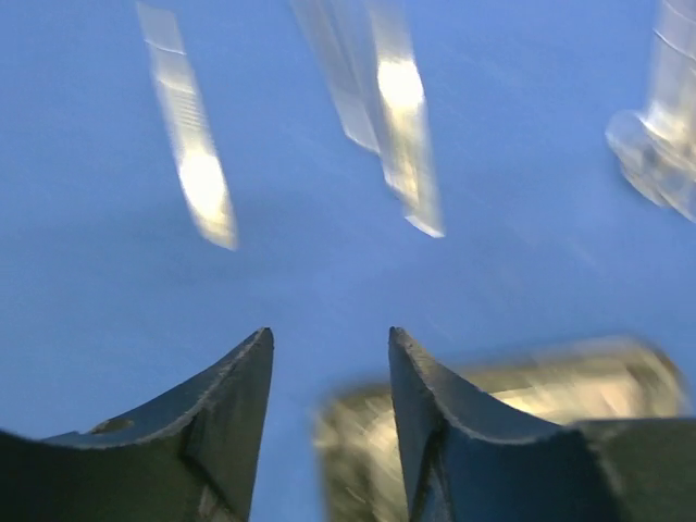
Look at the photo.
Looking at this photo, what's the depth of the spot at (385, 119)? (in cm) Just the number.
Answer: 24.9
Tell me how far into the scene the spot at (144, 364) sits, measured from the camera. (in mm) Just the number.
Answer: 267
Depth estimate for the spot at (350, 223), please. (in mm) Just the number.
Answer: 259
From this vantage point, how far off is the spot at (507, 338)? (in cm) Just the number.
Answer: 27.6
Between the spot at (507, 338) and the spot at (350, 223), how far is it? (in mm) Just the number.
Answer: 127
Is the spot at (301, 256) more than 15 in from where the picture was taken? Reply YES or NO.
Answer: NO
